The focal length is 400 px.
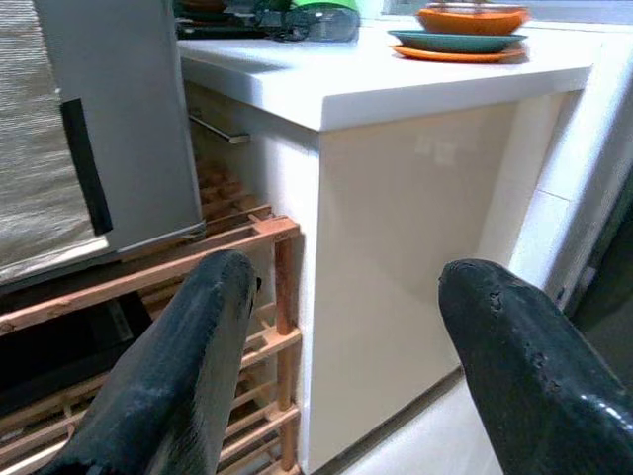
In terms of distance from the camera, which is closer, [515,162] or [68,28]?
[68,28]

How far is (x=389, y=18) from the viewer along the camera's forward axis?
0.92m

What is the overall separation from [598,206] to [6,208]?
893 millimetres

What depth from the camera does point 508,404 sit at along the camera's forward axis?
0.229ft

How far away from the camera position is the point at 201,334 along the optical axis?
0.07m

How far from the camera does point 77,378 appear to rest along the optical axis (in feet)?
1.58

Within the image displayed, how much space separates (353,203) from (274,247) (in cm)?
12.1

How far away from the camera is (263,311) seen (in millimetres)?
618

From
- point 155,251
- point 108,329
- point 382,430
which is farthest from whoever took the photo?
point 382,430

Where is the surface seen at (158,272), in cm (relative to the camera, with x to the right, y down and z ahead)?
(-15.6, 4.0, 39.6)

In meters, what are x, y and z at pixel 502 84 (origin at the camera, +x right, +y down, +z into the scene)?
(0.251, -0.197, 0.529)

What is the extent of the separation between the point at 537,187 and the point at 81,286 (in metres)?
0.75

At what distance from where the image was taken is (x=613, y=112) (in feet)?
2.08

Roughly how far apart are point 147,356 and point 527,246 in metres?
0.85

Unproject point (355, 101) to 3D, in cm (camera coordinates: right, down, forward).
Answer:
(4.0, -12.9, 39.4)

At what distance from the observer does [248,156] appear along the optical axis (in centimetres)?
55.0

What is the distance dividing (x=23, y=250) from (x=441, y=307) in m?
0.36

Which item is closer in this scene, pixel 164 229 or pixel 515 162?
pixel 164 229

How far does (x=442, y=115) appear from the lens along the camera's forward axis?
0.51 m

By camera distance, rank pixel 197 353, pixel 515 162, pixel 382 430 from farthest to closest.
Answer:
pixel 382 430 > pixel 515 162 > pixel 197 353

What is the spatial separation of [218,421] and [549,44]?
818 mm

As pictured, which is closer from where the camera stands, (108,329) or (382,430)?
(108,329)

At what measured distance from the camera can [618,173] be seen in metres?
0.72
